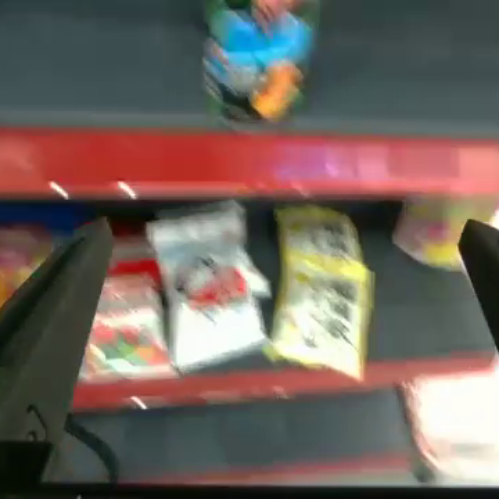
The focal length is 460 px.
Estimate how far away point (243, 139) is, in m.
0.299
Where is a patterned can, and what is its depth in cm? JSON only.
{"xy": [258, 56], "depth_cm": 25.8}
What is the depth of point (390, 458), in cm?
97.3
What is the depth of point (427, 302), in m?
0.744
